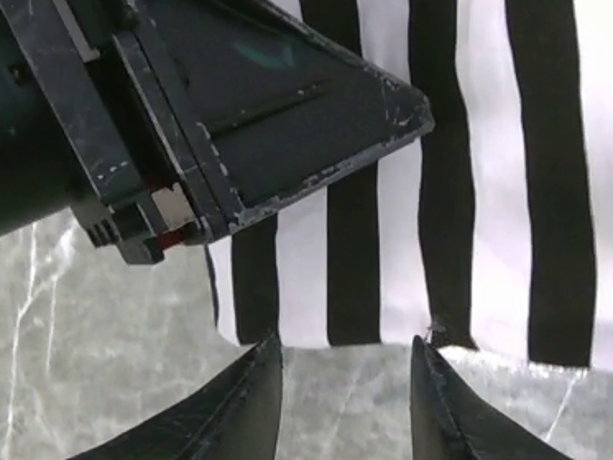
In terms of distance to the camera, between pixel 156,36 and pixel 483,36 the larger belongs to pixel 483,36.
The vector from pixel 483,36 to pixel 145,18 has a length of eleven centimetres.
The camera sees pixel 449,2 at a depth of twenty-two centimetres.
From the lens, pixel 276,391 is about fifteen centimetres away.
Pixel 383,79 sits nineteen centimetres from the camera.
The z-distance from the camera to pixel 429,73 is twenty-two centimetres.
